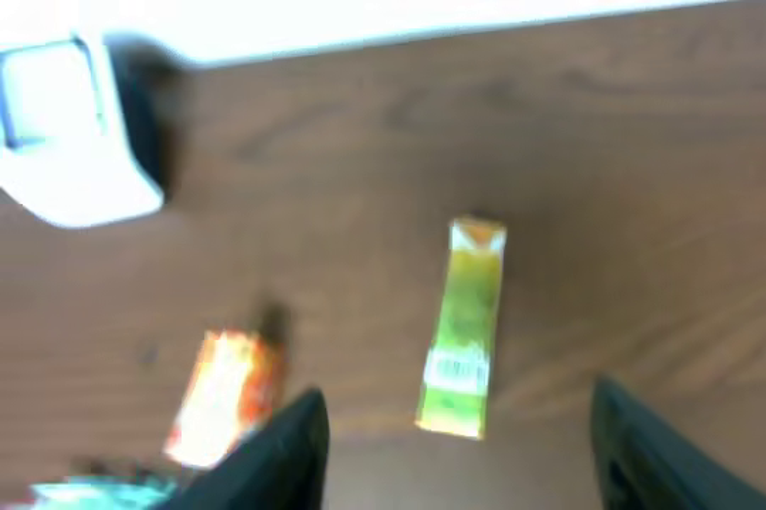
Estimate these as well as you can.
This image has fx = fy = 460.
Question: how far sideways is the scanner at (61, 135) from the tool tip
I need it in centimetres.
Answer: 28.2 centimetres left

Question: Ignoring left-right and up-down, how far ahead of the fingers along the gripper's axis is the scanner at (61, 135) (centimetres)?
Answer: Approximately 26.1 centimetres

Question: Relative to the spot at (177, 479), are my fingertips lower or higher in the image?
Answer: Higher

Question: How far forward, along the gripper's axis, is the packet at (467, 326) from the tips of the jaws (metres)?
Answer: Approximately 0.168 metres

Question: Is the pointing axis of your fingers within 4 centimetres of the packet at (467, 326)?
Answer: No

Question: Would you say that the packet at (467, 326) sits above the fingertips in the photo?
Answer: Yes

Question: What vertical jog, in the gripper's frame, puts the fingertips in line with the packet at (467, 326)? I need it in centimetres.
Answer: 8.8 centimetres down

